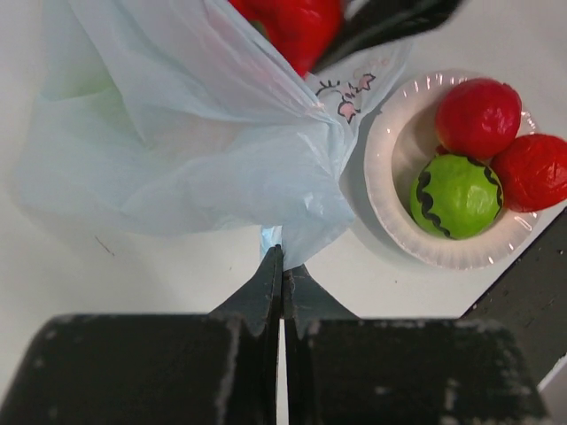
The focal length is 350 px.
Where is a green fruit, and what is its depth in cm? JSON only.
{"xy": [455, 201], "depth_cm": 30.5}
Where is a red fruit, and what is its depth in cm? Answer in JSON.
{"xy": [479, 114], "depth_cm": 31.3}
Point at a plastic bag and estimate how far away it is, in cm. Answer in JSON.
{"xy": [164, 99], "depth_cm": 19.7}
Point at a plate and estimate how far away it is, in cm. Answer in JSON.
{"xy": [402, 142], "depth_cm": 36.9}
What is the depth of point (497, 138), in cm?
31.6
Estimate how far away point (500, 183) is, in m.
0.33
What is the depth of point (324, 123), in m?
0.15
